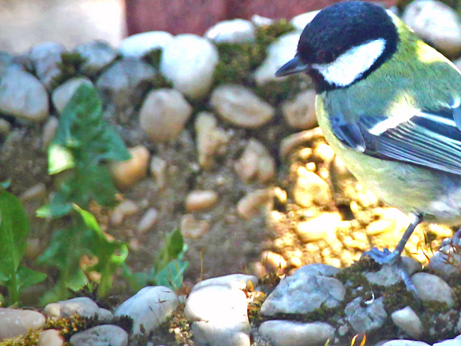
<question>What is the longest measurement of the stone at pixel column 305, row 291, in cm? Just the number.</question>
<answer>2.7</answer>
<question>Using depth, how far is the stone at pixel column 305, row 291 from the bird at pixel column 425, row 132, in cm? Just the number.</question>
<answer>6.7</answer>
